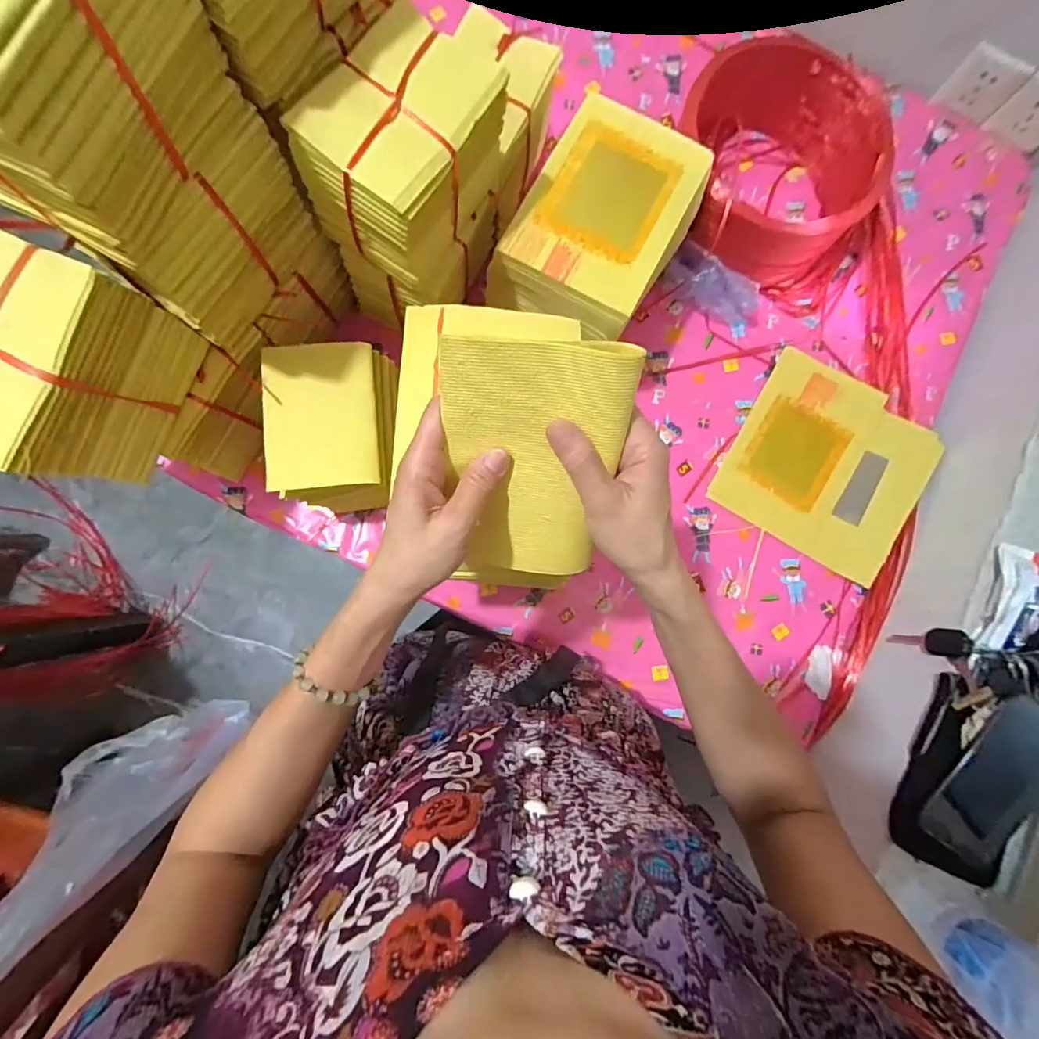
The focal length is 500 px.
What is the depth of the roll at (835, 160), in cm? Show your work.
Endpoints: (784, 34), (784, 289)
Physical span ≈ 34.9 cm
Span in the image = 289 - 34 = 255 px
Depth = focal length · physical span / span in the image = 500 · 34.9 / 255 = 68.4 cm
